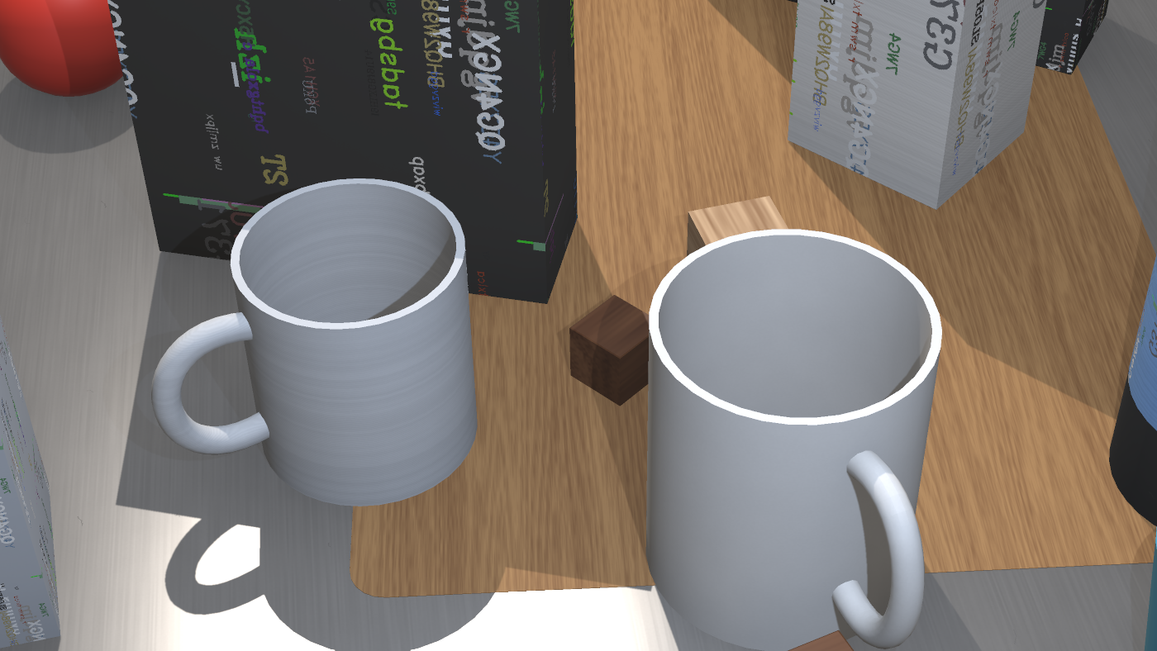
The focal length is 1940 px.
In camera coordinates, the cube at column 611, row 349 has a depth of 71 centimetres.
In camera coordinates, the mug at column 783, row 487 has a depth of 59 centimetres.
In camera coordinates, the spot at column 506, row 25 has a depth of 68 centimetres.
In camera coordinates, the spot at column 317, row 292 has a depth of 72 centimetres.
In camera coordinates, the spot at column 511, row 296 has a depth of 77 centimetres.
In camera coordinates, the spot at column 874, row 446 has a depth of 58 centimetres.
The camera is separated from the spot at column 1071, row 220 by 80 centimetres.
